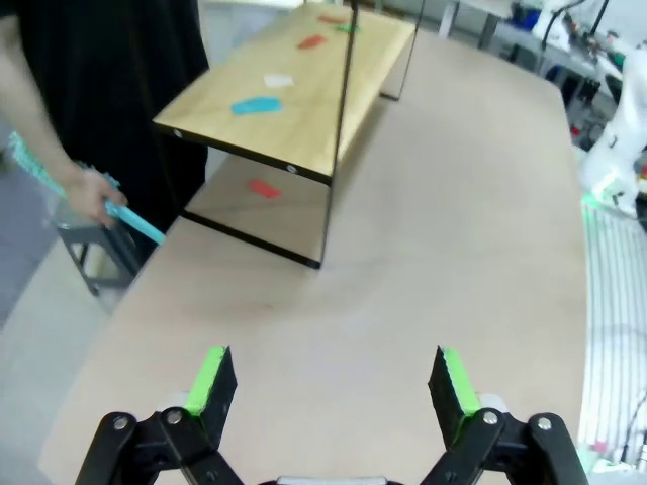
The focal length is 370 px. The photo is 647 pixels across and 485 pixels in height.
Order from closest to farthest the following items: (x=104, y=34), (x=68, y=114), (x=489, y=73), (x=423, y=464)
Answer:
(x=423, y=464)
(x=104, y=34)
(x=68, y=114)
(x=489, y=73)

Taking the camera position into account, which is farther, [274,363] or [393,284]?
[393,284]

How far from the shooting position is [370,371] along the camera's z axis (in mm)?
386

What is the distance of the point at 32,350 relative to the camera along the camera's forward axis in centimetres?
107.5

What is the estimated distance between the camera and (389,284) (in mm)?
447

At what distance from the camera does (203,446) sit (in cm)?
8.5

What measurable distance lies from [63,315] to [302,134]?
1367 millimetres

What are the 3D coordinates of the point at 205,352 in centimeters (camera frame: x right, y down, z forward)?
(-13.5, 11.4, 37.9)

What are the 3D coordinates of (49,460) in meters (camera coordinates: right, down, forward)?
(-0.320, 0.242, 0.278)

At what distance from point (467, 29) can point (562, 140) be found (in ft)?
8.62

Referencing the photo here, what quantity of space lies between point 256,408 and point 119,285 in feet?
3.72

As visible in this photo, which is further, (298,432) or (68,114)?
(68,114)

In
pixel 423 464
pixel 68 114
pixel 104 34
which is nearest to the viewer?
pixel 423 464

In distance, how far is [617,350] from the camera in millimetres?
571

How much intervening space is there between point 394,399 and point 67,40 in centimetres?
64.4

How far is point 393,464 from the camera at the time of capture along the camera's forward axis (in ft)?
1.09

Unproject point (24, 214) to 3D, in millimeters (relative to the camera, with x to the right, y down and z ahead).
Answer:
(-1530, -174, 1391)

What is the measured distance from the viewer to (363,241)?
476 mm

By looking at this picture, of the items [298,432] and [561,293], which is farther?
[561,293]

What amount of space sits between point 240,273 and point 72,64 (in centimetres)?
41.0

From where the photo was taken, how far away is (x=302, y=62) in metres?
0.41

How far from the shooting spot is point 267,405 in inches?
14.02

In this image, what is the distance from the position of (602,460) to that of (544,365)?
11.81 inches
